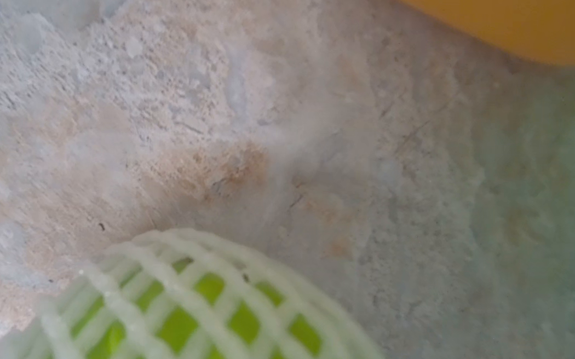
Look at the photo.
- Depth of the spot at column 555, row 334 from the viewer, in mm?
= 133
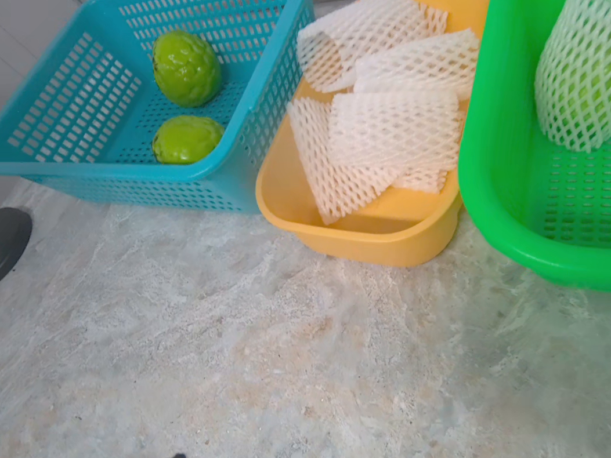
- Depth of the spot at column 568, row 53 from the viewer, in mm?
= 247
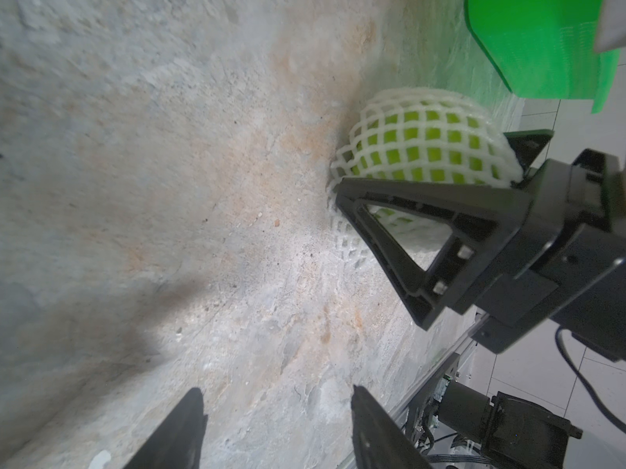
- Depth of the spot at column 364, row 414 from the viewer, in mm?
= 81
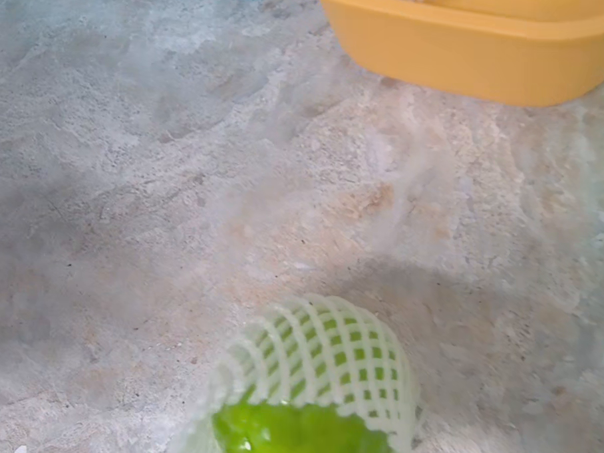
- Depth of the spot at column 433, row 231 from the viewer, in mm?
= 214
